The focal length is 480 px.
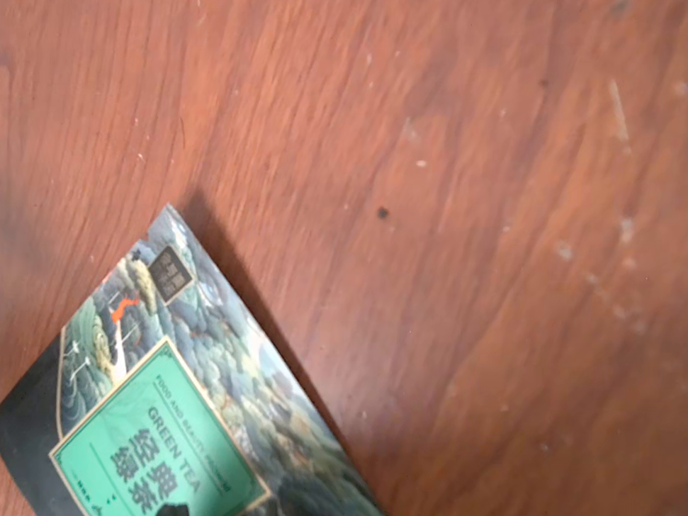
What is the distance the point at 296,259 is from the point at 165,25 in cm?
6.4

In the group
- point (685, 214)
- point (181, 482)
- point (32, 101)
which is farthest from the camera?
point (32, 101)

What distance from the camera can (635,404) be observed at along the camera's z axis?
80 millimetres

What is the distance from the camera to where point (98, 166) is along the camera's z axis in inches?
4.56

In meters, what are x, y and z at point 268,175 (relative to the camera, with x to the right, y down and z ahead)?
(-0.016, -0.016, 0.099)

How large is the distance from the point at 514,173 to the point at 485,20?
0.080 ft

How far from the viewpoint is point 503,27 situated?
8.6 cm

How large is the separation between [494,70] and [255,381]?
68 mm

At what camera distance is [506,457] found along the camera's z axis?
0.278ft

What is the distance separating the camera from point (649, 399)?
3.12 inches

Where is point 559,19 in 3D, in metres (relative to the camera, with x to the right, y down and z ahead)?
(0.031, -0.034, 0.083)

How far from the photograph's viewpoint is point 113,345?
110mm

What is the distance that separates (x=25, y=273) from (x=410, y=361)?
4.44 inches

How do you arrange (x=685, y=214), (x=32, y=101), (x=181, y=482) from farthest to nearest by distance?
(x=32, y=101), (x=181, y=482), (x=685, y=214)

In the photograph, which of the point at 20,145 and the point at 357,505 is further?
the point at 20,145

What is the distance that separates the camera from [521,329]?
8.4 centimetres

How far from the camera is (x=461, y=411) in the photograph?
0.285 ft

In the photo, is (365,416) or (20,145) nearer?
(365,416)

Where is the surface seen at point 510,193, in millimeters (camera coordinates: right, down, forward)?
(25, -10, 85)

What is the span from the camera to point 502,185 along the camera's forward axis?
8.5cm

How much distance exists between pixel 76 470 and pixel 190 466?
39mm
